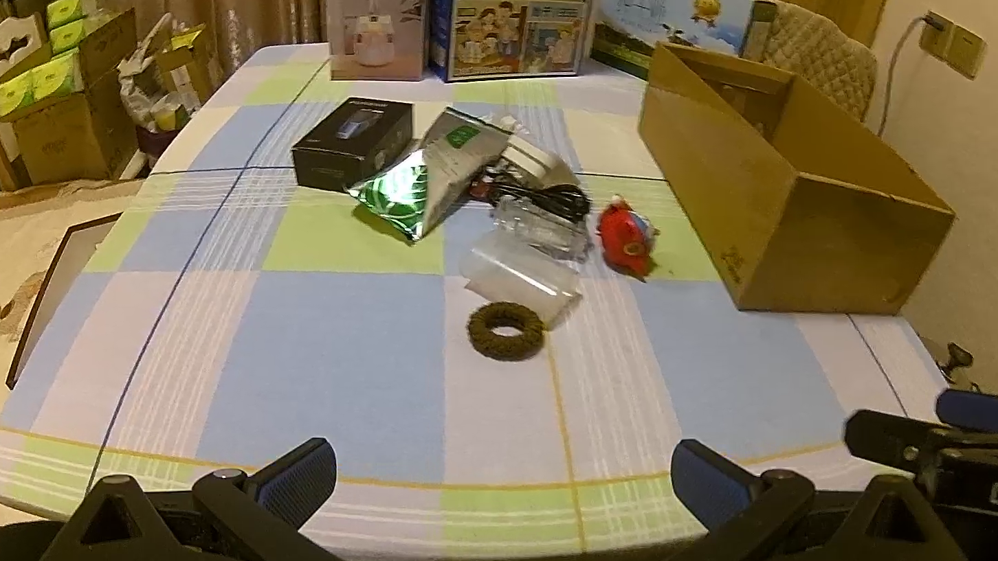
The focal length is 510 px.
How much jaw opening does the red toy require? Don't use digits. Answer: Five centimetres.
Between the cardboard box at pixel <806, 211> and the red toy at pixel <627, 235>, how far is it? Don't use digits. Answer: Fourteen centimetres.
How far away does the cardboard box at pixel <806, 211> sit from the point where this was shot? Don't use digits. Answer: Thirty-two centimetres.
